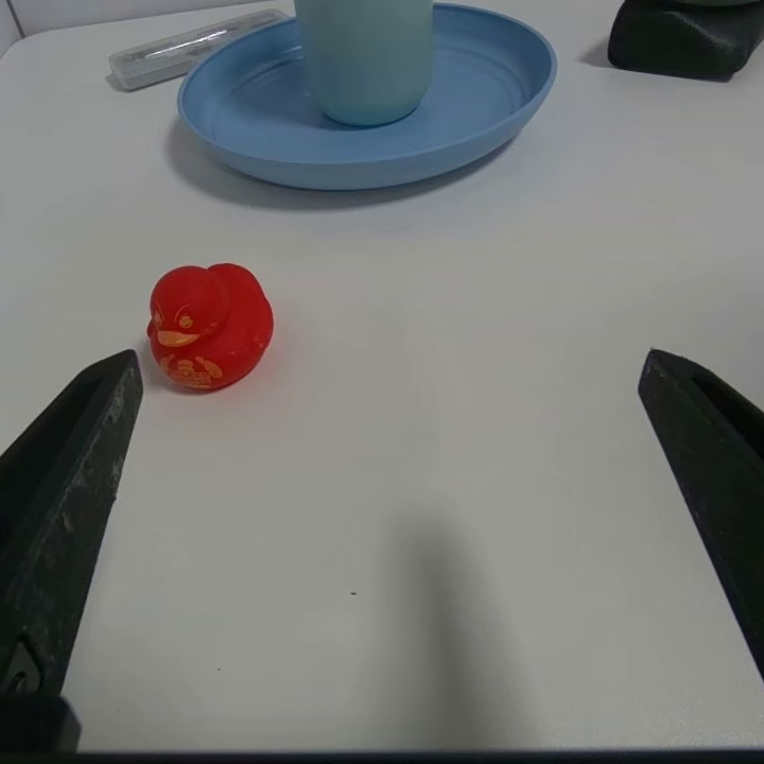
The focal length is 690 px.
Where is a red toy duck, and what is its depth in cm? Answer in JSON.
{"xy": [210, 330], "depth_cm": 23.3}
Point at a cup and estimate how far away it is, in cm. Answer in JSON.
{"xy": [365, 35], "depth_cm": 32.6}
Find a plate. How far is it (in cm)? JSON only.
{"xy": [253, 115], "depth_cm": 39.2}
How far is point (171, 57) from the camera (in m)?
0.46
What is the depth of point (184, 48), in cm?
45.9
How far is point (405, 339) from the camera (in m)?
0.26
